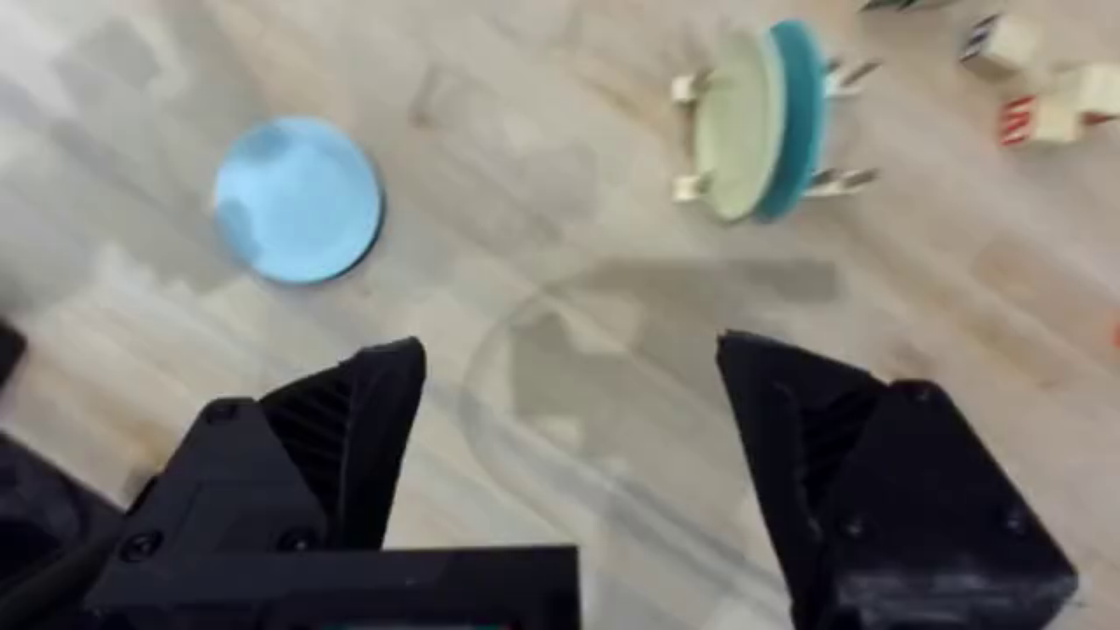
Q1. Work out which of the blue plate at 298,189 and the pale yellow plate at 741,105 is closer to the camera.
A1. The pale yellow plate

